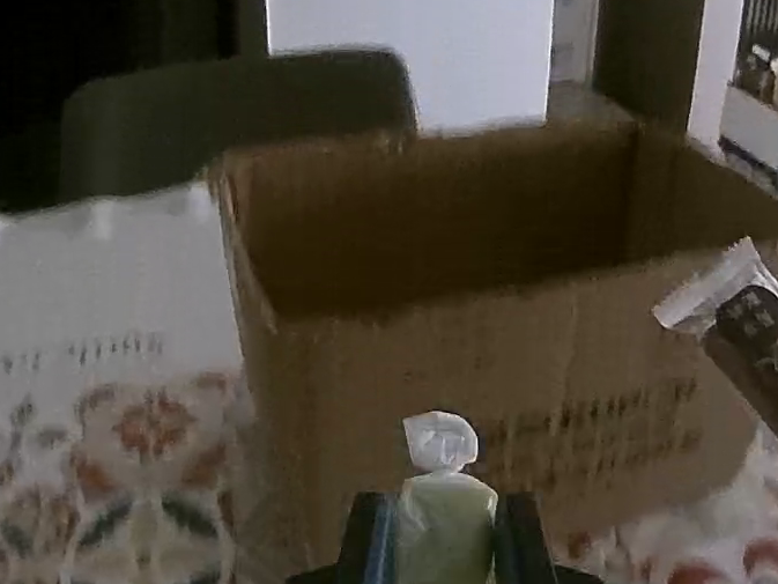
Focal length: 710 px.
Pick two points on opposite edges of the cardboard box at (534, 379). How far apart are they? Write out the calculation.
Actual span ≈ 19.9 cm
Endpoints: (504, 128), (553, 533)
Apparent span = √((553 − 504)² + (533 − 128)²) = 408 px
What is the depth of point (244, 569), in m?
0.308
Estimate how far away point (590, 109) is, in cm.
328.9
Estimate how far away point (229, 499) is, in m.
0.342
